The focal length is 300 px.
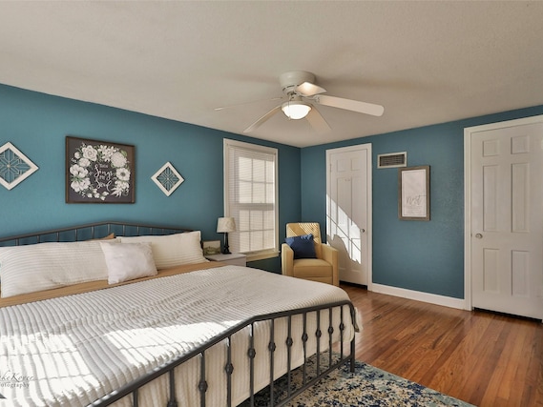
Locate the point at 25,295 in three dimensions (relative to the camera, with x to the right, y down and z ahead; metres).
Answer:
(-1.74, 0.65, 2.07)

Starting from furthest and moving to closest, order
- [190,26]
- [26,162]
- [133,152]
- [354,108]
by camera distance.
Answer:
[133,152]
[26,162]
[354,108]
[190,26]

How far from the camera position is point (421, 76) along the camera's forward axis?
8.29 feet

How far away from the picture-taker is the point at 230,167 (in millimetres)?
4380

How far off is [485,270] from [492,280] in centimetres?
14

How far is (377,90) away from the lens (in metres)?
2.79

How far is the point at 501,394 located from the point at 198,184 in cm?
361

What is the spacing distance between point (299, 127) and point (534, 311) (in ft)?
11.5

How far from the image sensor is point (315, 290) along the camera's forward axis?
91.5 inches

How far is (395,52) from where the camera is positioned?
6.95 feet

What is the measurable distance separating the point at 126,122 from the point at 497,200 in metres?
4.43

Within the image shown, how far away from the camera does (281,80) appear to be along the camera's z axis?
2470 mm

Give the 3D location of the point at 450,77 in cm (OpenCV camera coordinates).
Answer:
(152, -107, 255)

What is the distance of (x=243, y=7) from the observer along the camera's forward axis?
163 cm

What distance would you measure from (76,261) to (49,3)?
1.83 metres

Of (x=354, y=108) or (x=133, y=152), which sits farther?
(x=133, y=152)

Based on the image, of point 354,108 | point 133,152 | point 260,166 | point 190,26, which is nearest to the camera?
point 190,26

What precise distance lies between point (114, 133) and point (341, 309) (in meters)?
2.93

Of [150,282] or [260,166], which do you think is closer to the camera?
[150,282]

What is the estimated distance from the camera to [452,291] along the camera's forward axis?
12.8ft

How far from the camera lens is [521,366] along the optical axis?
8.08 feet

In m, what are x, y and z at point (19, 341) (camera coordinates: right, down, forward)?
(-1.19, 0.66, 1.39)

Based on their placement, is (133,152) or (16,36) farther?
(133,152)
